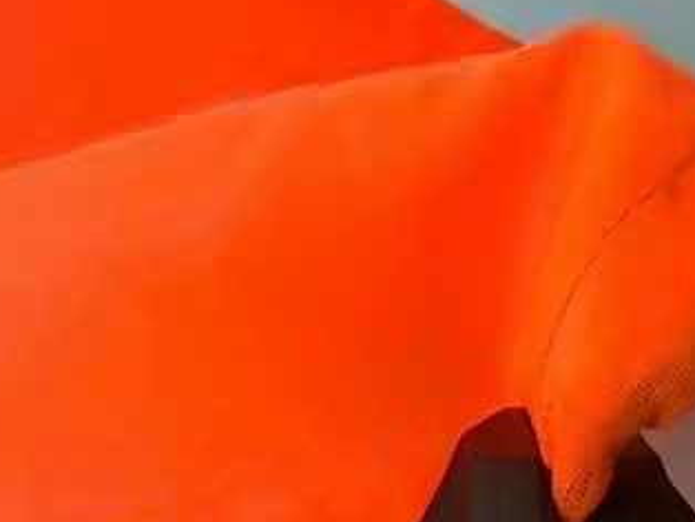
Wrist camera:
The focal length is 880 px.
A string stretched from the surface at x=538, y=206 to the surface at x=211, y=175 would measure 46 mm.
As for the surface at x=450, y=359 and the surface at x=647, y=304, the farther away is the surface at x=450, y=359.
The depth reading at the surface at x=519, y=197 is 99 mm.
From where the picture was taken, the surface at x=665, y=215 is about 78 mm away.
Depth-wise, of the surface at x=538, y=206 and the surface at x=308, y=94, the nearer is the surface at x=538, y=206.
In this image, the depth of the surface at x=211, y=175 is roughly 120 mm.
